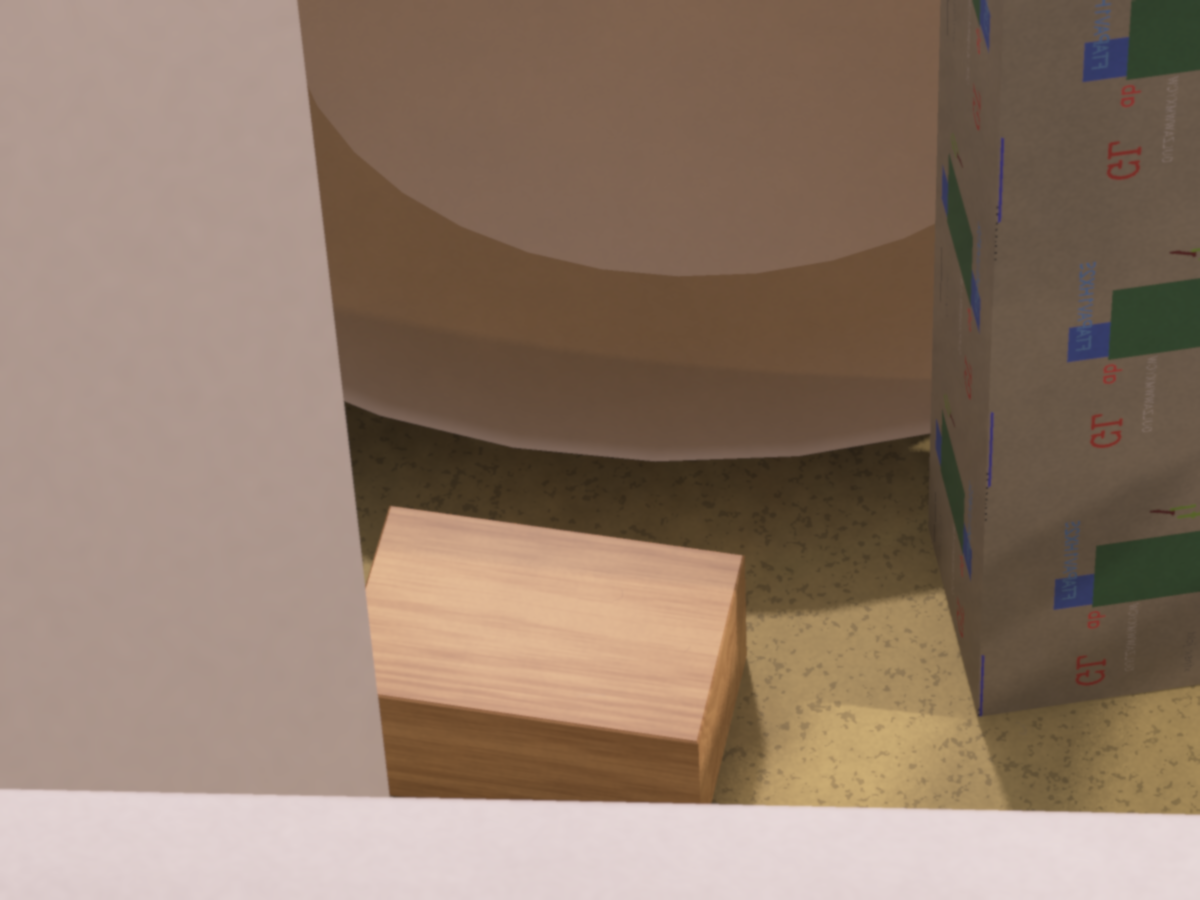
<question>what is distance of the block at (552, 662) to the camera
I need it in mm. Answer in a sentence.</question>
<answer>The depth of the block at (552, 662) is 725 millimetres.</answer>
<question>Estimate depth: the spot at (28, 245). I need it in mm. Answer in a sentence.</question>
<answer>The spot at (28, 245) appears at a camera distance of 496 millimetres.</answer>
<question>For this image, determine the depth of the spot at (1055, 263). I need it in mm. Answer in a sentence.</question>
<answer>The spot at (1055, 263) has a depth from the camera of 670 millimetres.</answer>
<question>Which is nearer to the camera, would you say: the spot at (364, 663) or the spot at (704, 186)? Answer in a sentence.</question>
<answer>Between the spot at (364, 663) and the spot at (704, 186), the one more in the foreground is the spot at (364, 663).</answer>
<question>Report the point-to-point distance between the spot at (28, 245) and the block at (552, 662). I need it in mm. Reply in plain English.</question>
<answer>Straight-line distance, the spot at (28, 245) to the block at (552, 662): 240 millimetres.</answer>
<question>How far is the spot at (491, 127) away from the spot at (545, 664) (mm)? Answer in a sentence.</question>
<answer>In the real scene, the spot at (491, 127) and the spot at (545, 664) are separated by 133 millimetres, point to point.</answer>
